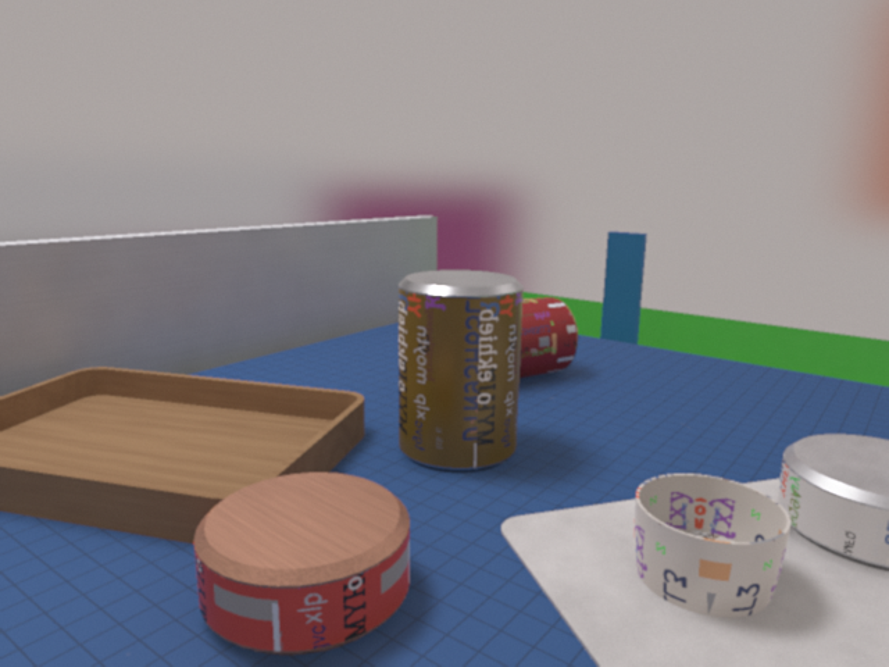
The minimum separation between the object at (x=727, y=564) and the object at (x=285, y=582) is 97 mm.
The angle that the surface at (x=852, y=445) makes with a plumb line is 90 degrees.
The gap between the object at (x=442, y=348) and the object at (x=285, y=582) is 81 mm.
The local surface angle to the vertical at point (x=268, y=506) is 90 degrees.
